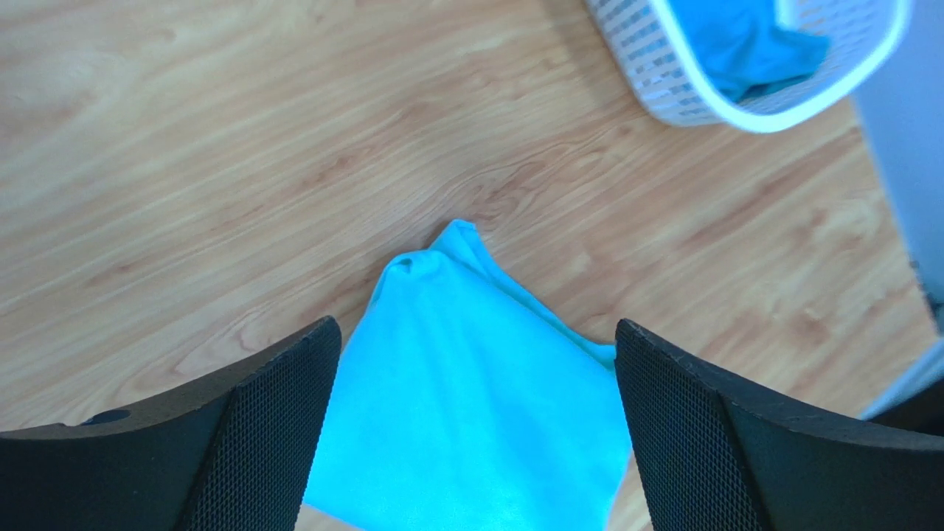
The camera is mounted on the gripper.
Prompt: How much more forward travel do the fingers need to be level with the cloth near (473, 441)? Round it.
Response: 4cm

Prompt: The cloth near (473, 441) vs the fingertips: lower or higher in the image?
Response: lower

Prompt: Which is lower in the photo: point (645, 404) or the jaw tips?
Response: point (645, 404)

